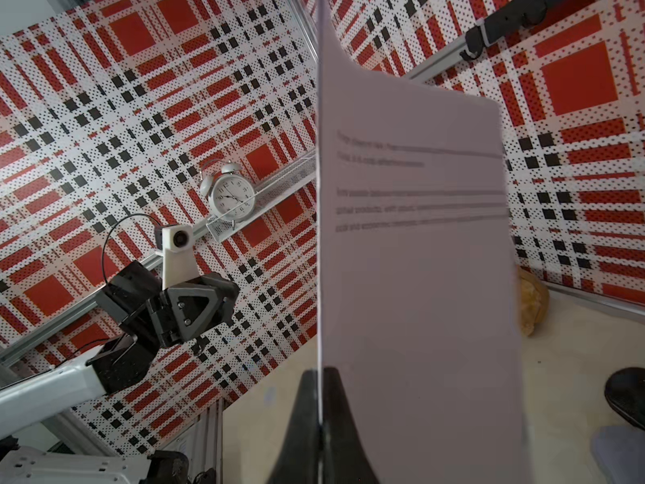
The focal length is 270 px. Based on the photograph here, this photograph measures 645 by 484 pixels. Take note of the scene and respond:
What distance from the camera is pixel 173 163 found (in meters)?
0.685

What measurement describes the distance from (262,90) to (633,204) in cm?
78.1

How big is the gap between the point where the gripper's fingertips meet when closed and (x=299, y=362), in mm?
707

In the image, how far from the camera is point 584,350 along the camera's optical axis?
0.420m

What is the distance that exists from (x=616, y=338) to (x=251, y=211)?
703 millimetres

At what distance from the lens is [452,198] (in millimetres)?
131

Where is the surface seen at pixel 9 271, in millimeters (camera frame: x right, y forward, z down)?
(-704, 597, 61)

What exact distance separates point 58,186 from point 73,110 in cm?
16.3

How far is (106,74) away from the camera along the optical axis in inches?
24.07

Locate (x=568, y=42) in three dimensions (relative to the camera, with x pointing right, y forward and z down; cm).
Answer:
(30.9, 34.2, -23.5)

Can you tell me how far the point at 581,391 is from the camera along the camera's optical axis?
38.0 centimetres

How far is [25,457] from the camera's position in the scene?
39.7 cm

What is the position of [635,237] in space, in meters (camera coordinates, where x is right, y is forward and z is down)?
(0.472, 0.416, -0.006)

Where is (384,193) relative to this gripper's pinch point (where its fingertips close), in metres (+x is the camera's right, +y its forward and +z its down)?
(0.026, 0.015, -0.068)

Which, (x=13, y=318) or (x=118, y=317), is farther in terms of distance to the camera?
(x=13, y=318)

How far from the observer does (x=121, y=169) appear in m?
0.646

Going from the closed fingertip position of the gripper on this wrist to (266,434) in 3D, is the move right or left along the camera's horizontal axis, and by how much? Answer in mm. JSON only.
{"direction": "left", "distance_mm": 124}

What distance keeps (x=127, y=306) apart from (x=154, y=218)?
367mm

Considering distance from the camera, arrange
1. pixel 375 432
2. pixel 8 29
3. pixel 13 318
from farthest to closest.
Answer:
1. pixel 13 318
2. pixel 8 29
3. pixel 375 432

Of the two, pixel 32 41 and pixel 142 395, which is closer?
pixel 32 41

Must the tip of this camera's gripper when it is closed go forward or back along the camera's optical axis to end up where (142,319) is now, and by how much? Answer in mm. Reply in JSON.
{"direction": "forward", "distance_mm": 294}

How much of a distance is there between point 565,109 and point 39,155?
994mm

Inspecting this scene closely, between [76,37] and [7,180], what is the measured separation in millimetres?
329

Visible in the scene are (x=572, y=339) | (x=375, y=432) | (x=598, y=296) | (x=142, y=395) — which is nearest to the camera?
(x=375, y=432)

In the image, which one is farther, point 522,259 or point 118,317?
point 522,259

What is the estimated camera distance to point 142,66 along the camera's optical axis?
2.082ft

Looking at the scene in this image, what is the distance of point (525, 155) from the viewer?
47.2cm
